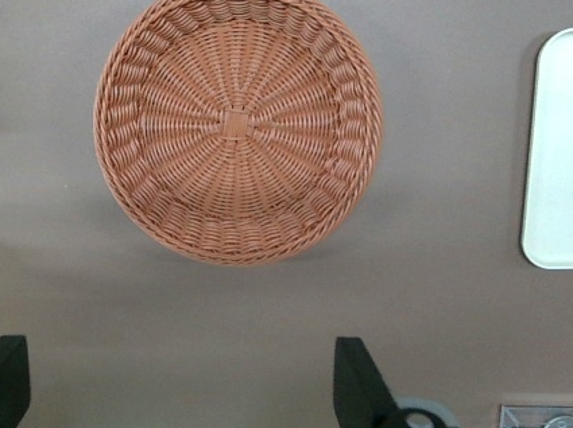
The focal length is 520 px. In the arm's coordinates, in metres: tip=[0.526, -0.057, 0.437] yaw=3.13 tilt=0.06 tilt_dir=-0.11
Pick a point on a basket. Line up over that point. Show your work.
Basket: at (237, 120)
Where the gripper would land: (234, 163)
Gap right in the picture ≈ 0.004 m
Gap up in the picture ≈ 0.048 m
Picture right, in the arm's axes = (cos(yaw), sin(yaw)) = (cos(3.13), sin(3.13)) = (-1.000, 0.012)
Picture up, in the arm's axes = (-sin(yaw), cos(yaw)) = (-0.012, -1.000)
Move = gap right × picture right + gap up × picture up = 0.004 × (-1.000, 0.012) + 0.048 × (-0.012, -1.000) = (-0.005, -0.048) m
Goal = tip + move = (0.526, -0.057) + (-0.005, -0.048) = (0.521, -0.105) m
Distance to move = √((-0.005)² + (-0.048)²) = 0.048 m
Already lined up (within 0.02 m)? 0.048 ≥ 0.02, so no
